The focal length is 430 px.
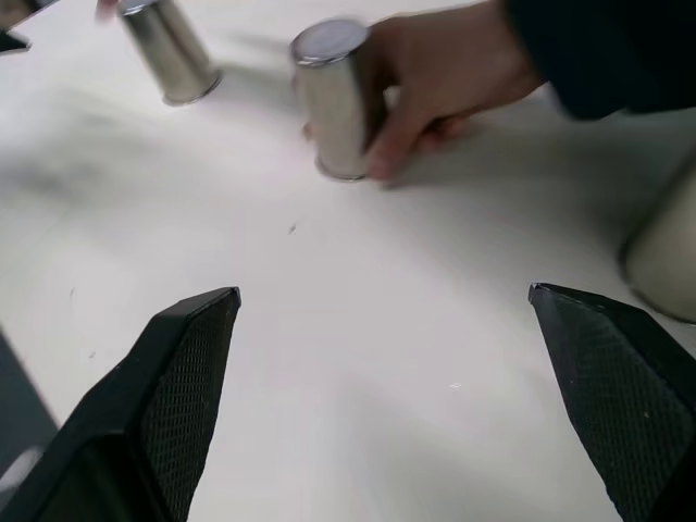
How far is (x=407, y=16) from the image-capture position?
0.725 feet

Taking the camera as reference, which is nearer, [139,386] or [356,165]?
[139,386]

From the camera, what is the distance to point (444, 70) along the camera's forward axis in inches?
8.47

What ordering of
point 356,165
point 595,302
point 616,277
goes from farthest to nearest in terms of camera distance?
1. point 356,165
2. point 616,277
3. point 595,302

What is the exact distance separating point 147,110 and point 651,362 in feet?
1.415

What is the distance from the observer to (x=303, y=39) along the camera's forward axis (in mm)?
237

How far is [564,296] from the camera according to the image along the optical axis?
8.9cm

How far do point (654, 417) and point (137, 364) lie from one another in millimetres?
77

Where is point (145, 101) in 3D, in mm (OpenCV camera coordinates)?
(-188, -151, 405)

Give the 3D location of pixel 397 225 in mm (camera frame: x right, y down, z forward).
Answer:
(33, -21, 257)

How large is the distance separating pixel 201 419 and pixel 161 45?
1.192 ft

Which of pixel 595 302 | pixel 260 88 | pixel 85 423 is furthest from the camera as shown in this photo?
pixel 260 88

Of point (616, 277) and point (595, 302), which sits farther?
point (616, 277)

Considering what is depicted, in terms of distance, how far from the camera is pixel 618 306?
3.05 inches

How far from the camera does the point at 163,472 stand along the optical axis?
0.062 metres

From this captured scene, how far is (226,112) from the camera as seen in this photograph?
36.5 centimetres

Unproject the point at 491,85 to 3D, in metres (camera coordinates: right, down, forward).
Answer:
(0.073, -0.087, 0.211)

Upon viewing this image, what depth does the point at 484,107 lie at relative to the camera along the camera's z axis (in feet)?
0.755

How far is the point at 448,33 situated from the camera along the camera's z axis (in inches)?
8.18

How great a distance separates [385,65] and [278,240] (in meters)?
0.120

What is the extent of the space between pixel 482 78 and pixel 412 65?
3.7cm

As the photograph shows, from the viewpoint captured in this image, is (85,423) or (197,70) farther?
(197,70)

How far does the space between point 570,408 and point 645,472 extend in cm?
2.2
